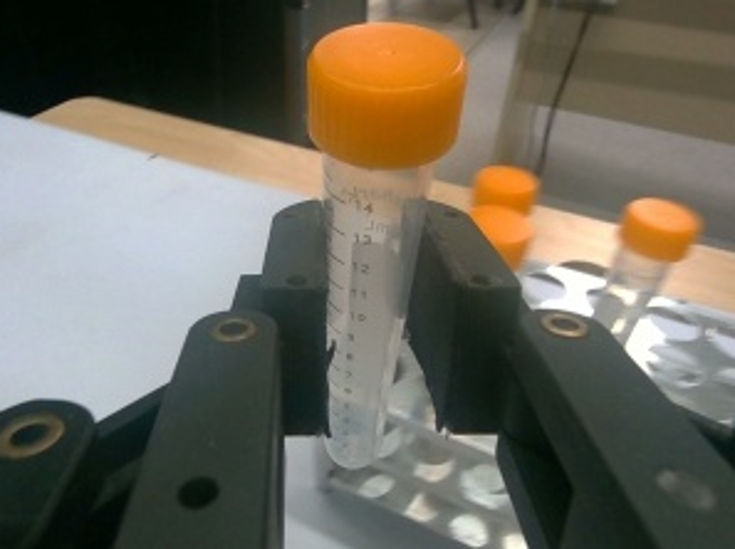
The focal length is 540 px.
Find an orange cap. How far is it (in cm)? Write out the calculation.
Location: (384, 68)
Edges: (310, 95), (461, 95)
Size in the image = 461 − 310 = 151 px
True size ≈ 1.7 cm
Depth = focal length × true size / size in the image = 540 × 1.7 / 151 = 6.1 cm
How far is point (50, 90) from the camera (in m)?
1.327
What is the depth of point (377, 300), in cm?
8.3
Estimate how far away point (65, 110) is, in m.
0.574
